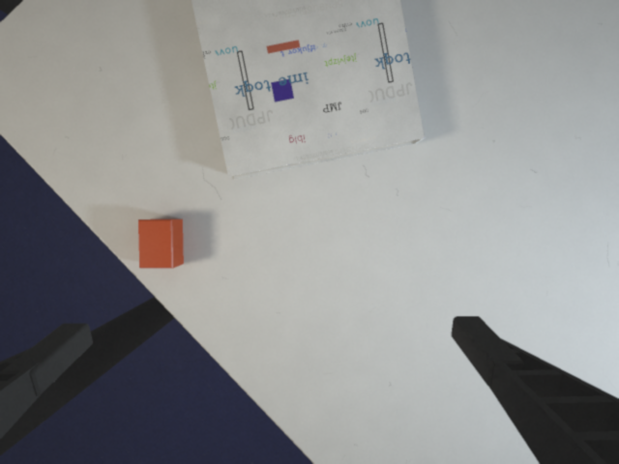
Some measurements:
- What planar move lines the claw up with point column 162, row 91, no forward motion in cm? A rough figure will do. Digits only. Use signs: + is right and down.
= [-11, -9]
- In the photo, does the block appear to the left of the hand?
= yes
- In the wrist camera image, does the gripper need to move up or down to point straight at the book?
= up
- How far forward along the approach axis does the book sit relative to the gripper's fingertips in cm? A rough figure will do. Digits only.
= 20
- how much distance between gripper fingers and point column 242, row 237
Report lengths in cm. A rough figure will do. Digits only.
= 20
